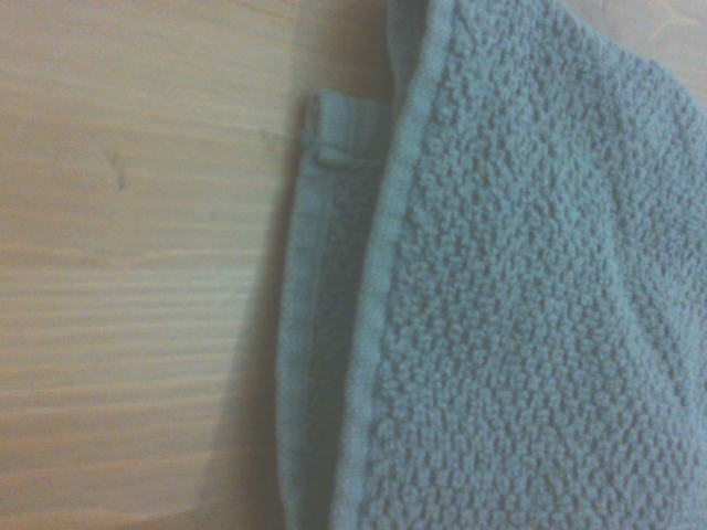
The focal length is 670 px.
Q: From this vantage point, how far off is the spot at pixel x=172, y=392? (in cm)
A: 13.3 centimetres from the camera.
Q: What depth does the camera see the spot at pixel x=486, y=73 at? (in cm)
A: I'd estimate 15.6 centimetres.
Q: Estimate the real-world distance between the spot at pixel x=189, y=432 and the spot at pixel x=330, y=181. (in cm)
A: Just about 6.2 centimetres.
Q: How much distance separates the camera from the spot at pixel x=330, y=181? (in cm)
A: The depth is 15.0 centimetres.
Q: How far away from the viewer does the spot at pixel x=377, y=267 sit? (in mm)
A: About 144 millimetres.
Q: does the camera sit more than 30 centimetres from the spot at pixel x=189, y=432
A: no
